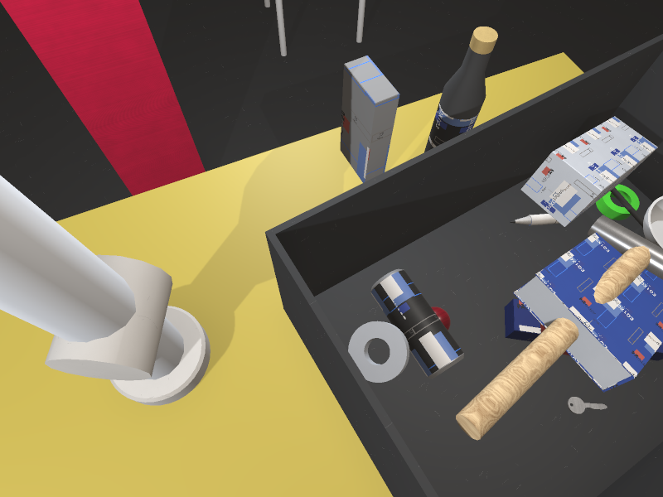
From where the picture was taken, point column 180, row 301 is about 627 mm away.
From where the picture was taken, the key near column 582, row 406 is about 563 mm away.
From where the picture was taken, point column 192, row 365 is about 551 mm away.
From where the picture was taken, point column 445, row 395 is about 569 mm away.
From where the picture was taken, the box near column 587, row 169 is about 539 mm away.
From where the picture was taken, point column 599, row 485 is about 524 mm away.
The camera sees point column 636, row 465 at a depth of 532 mm.
